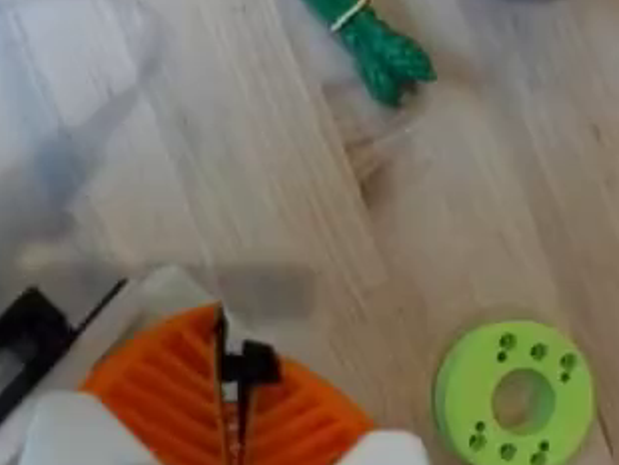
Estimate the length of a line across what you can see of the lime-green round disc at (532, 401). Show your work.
True size ≈ 9.1 cm
Endpoints: (434, 401), (594, 401)
Size in pixels = 594 - 434 = 160 px
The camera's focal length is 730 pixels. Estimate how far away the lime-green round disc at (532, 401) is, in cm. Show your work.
Depth = focal length * true size / size in pixels = 730 * 9.1 / 160 = 41.5 cm
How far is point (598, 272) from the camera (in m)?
0.426
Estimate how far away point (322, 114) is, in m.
0.398
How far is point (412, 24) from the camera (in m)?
0.404
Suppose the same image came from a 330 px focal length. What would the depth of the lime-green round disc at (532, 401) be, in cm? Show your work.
Depth = focal length * true size / size in pixels = 330 * 9.1 / 160 = 18.8 cm
